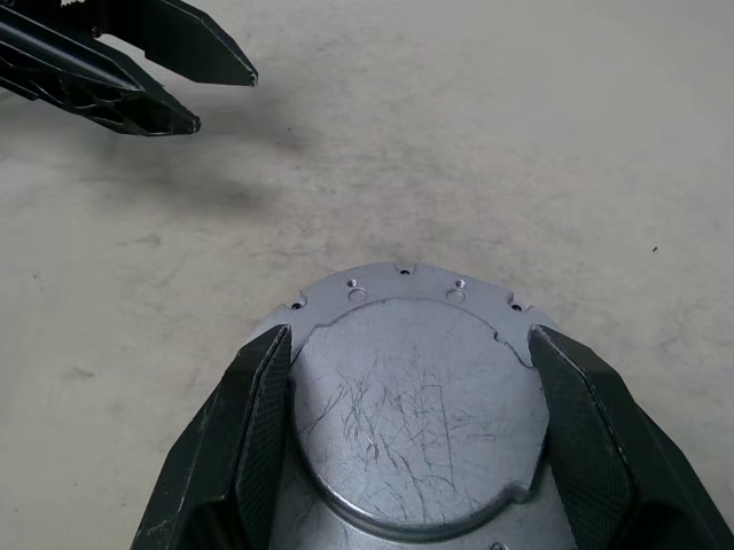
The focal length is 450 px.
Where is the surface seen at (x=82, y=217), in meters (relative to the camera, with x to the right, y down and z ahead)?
(-0.105, -0.021, 0.171)

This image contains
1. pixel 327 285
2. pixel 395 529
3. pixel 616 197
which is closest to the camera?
pixel 395 529

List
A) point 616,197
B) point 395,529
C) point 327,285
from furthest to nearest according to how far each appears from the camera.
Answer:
point 616,197, point 327,285, point 395,529

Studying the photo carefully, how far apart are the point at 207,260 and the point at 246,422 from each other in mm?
94

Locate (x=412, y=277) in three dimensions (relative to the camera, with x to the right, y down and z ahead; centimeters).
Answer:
(1.4, 0.1, 12.2)

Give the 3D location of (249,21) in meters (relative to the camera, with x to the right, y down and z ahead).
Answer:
(-0.072, -0.163, 0.294)

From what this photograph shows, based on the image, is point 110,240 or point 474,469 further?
point 110,240

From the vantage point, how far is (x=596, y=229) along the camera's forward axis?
0.17 meters

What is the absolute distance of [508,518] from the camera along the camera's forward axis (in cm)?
8.2

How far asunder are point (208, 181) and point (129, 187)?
0.03m

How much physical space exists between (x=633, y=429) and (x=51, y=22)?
17.4cm

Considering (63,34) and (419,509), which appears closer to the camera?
(419,509)

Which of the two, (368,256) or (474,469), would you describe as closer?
(474,469)

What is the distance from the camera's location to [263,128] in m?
0.21

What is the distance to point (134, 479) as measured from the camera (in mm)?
108

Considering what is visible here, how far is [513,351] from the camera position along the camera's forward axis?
104 mm

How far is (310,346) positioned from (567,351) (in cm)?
5.5

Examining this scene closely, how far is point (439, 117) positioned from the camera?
8.59 inches

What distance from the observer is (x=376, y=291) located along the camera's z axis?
0.12m

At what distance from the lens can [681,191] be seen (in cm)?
18.2

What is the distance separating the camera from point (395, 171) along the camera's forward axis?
19.2cm

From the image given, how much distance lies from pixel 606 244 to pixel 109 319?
0.17 m

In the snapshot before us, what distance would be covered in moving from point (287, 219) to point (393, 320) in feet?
0.26
